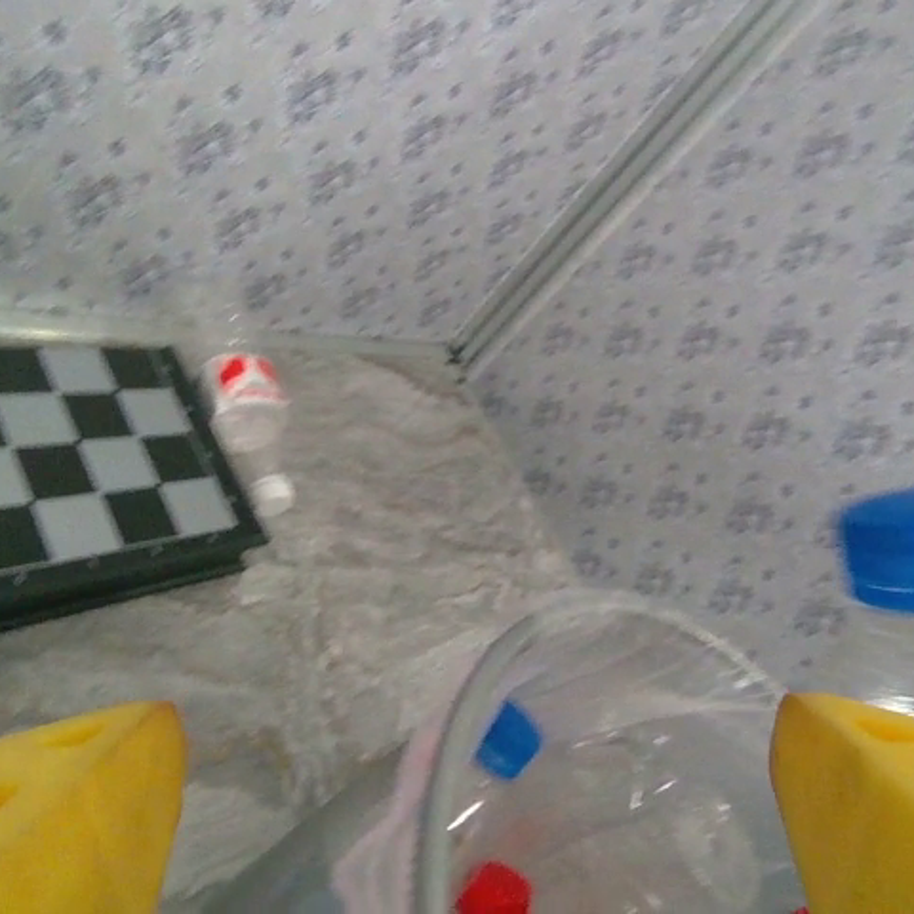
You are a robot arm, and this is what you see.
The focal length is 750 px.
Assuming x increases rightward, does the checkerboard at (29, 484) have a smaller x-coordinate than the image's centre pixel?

Yes

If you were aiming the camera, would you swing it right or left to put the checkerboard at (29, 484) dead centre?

Left

